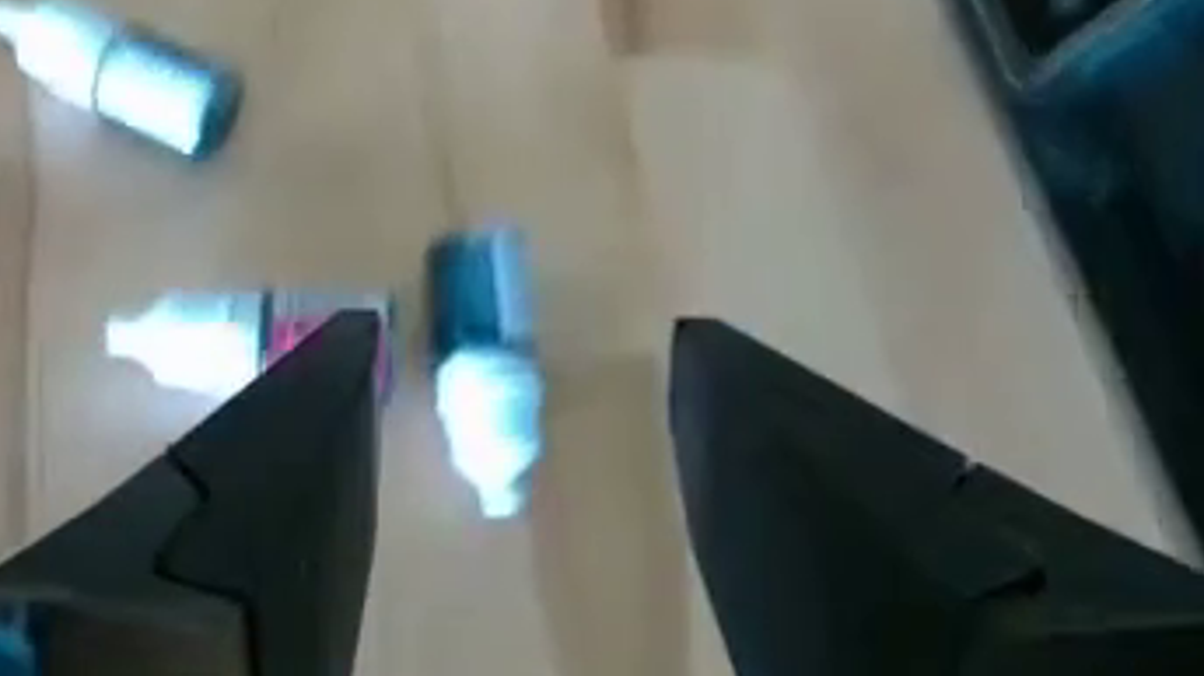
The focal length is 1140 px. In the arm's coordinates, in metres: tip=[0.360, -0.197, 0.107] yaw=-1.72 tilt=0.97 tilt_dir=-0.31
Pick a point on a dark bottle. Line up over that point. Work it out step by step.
Dark bottle: pixel (477, 352)
Going straight down, the gripper lands at: (375, 620)
Error right in the picture ≈ 0.012 m
Error up in the picture ≈ 0.040 m
Picture right, in the arm's axes = (cos(yaw), sin(yaw)) = (cos(-1.72), sin(-1.72)) = (-0.149, -0.989)
Picture up, in the arm's axes = (-sin(yaw), cos(yaw)) = (0.989, -0.149)
Move = error right × picture right + error up × picture up = 0.012 × (-0.149, -0.989) + 0.040 × (0.989, -0.149) = (0.038, -0.018) m
Target = tip + move = (0.360, -0.197) + (0.038, -0.018) = (0.398, -0.215) m
Distance to move = √(0.038² + (-0.018)²) = 0.042 m
Lined up to begin with (within 0.02 m)? 0.042 ≥ 0.02, so no
